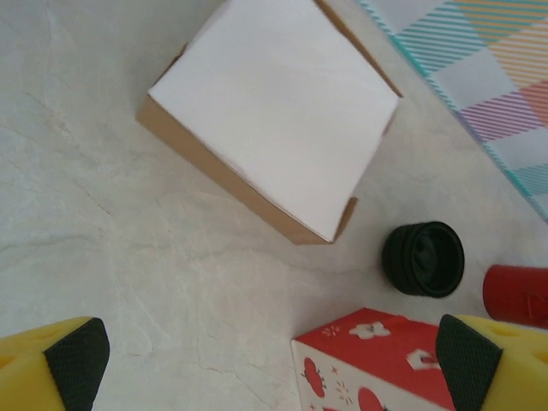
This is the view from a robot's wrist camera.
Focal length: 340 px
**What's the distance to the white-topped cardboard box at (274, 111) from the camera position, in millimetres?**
Estimated at 300 mm.

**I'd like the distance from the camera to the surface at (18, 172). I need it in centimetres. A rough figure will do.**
The depth is 25 cm.

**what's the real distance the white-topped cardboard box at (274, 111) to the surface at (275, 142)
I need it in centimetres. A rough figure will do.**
3 cm or so.

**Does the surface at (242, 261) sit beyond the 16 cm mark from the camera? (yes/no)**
yes

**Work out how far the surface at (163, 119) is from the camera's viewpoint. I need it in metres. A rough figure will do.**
Its depth is about 0.27 m.

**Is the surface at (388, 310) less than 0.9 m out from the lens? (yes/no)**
yes

